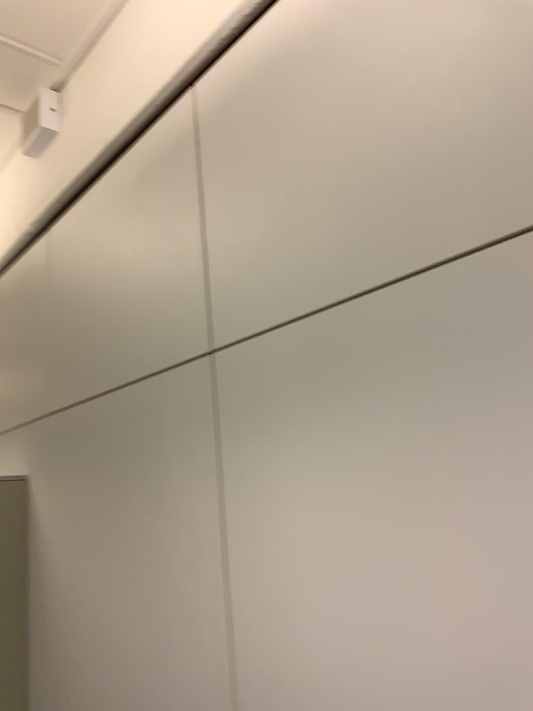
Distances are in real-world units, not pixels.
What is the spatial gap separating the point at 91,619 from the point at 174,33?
2.01m

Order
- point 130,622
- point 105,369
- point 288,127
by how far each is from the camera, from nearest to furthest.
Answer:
point 288,127 < point 130,622 < point 105,369

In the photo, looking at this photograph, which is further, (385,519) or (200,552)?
(200,552)

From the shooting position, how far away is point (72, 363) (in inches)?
94.6

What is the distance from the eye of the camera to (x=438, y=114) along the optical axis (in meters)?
1.14

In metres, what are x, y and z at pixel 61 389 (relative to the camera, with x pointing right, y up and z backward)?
(-0.85, -0.17, -2.47)

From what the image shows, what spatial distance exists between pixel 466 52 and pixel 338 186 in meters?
0.36

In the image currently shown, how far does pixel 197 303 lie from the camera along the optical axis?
1.73 metres

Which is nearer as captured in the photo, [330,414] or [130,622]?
[330,414]

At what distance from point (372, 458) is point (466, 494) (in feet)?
0.68

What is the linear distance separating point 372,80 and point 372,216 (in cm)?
30

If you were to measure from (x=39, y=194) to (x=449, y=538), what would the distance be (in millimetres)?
2625

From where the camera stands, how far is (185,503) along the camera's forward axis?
5.54 ft

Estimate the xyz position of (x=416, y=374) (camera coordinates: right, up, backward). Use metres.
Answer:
(0.28, -0.05, -1.11)

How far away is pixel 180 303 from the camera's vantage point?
1.81m

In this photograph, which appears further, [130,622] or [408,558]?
[130,622]

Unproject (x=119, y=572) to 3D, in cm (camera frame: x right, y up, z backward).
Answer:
(-48, -74, -195)

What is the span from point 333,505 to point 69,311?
5.35 feet

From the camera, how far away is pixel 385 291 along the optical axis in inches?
46.9

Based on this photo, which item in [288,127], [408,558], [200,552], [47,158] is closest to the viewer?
[408,558]

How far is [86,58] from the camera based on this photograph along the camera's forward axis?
2.45m

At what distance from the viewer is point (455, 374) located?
1.05 metres

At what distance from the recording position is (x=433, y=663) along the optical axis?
40.9 inches
